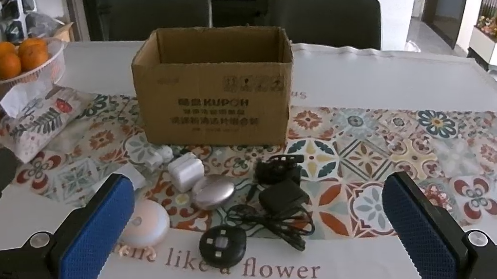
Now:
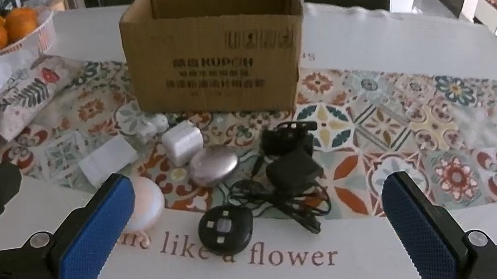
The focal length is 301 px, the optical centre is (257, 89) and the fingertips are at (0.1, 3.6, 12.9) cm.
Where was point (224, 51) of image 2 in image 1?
[223, 93]
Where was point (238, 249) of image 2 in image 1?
[233, 263]
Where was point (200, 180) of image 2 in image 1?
[200, 204]
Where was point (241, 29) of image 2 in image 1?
[238, 74]
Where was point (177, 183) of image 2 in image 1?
[181, 206]
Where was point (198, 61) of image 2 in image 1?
[200, 101]
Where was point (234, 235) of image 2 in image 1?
[230, 250]
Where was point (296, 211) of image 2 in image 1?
[284, 232]
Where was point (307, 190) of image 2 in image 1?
[294, 214]
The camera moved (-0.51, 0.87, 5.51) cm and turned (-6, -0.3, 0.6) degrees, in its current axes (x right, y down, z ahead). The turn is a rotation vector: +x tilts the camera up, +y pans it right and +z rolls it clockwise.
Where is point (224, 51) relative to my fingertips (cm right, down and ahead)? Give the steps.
Match in image 1: (223, 93)
Lens distortion: small
Without the rotation = (223, 93) rotated by (6, 0.3, -0.6) degrees = (224, 62)
Disparity in y = 62 - 51 = 11 px
Pixels from centre = 62 - 89 = -27 px
Depth = (focal length × move down - pixels from centre × move ahead) / disparity = (301 × 0.87 - (-27) × 5.51) / 11 = (261.87 - (-148.77)) / 11 = 410.64 / 11 = 37.3 cm
Right of the camera = (x - centre x) × depth / focal length = (224 - 257) × 37.3 / 301 = -4.1 cm
Down from the camera = (y - centre y) × depth / focal length = (51 - 89) × 37.3 / 301 = -4.7 cm
From the fingertips = (right, down, depth) - fingertips = (-4.1, -4.7, 37.3) - (0.1, 3.6, 12.9) = (-4.2, -8.3, 24.4) cm
Would the fingertips close on that exact spot? no
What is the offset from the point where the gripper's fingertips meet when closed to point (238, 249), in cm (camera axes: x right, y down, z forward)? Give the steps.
Match in image 1: (233, 263)
Lens distortion: too large to triangulate
Estimated depth ≈ 26.1 cm
Right of the camera ≈ -1.8 cm
Down from the camera ≈ 15.5 cm
From the fingertips = (right, down, depth) - fingertips = (-1.8, 15.5, 26.1) - (0.1, 3.6, 12.9) = (-1.9, 11.9, 13.2) cm
Would the fingertips close on that exact spot? no
